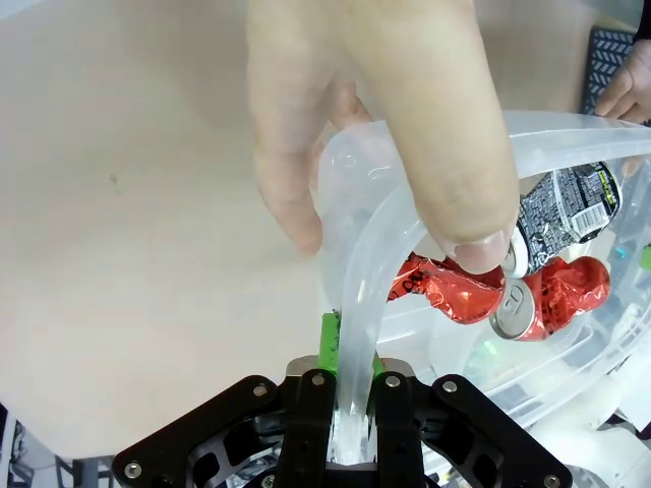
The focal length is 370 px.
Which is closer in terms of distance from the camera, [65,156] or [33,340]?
[65,156]

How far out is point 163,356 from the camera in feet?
1.320

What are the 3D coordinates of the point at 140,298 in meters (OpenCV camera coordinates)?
(-0.193, 0.051, 0.352)

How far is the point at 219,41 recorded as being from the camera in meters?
0.254

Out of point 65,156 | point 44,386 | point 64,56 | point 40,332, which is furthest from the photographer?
point 44,386

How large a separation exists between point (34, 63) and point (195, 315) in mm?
304

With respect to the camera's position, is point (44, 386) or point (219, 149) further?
point (44, 386)

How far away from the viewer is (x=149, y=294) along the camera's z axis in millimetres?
353

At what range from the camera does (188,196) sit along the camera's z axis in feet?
1.036

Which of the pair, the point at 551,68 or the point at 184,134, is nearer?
the point at 184,134

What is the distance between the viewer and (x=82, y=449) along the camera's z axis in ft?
1.470

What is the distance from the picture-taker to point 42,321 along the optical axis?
0.320 m

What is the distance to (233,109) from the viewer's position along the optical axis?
28.9cm

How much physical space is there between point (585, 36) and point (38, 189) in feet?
2.181

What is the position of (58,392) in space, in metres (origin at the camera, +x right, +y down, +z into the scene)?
(-0.358, 0.193, 0.376)

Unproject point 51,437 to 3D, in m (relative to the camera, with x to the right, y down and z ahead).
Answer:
(-0.437, 0.300, 0.414)

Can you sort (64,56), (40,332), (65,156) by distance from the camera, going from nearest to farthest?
1. (64,56)
2. (65,156)
3. (40,332)

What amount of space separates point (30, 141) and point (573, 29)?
0.619m

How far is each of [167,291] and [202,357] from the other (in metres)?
0.110

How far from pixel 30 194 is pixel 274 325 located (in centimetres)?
30.6

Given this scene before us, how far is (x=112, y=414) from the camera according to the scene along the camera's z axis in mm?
427

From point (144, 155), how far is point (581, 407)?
2.886ft

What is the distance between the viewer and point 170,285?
356 mm
